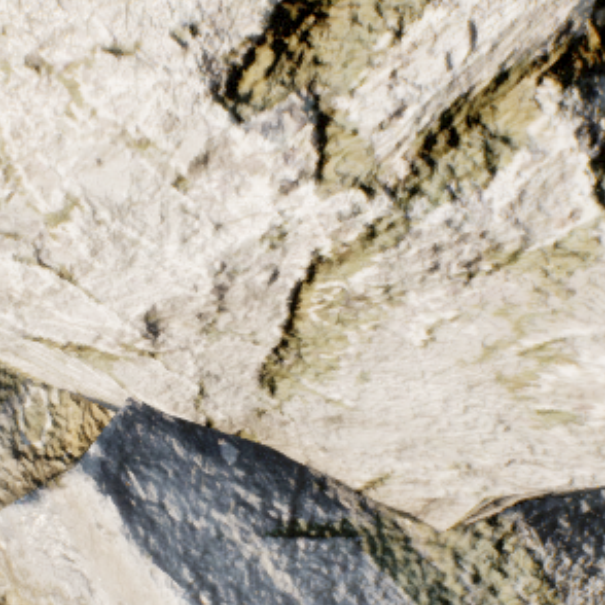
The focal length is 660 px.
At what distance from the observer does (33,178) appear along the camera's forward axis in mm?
4279

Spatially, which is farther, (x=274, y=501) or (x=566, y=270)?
(x=274, y=501)

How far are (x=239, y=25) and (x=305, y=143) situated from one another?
61 centimetres

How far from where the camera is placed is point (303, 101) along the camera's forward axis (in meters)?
3.39

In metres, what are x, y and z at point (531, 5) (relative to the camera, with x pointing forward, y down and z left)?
(2.74, -1.00, -0.76)

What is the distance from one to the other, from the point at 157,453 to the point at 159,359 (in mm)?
1039

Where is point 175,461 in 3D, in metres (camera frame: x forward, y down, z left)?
(5.84, 1.48, 1.17)

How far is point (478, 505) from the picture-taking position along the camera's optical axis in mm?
5316

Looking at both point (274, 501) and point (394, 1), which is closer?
point (394, 1)

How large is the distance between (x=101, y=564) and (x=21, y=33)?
464cm

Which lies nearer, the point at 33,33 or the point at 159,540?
the point at 33,33

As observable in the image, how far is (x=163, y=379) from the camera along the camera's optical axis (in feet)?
18.5

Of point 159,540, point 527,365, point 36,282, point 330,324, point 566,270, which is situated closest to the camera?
point 566,270

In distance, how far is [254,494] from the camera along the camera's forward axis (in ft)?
19.0

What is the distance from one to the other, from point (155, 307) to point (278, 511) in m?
2.28

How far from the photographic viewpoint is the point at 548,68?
10.3 feet

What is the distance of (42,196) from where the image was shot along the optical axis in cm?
435

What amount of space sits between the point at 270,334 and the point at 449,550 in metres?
2.57

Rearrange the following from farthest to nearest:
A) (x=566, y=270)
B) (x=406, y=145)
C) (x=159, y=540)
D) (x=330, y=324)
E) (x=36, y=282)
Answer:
1. (x=159, y=540)
2. (x=36, y=282)
3. (x=330, y=324)
4. (x=566, y=270)
5. (x=406, y=145)

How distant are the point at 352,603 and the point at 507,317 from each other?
118 inches

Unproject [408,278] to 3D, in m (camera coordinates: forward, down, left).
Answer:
(3.90, -0.09, -0.55)

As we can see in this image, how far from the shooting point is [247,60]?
3.29 metres

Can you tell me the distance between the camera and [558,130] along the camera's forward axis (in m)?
3.25
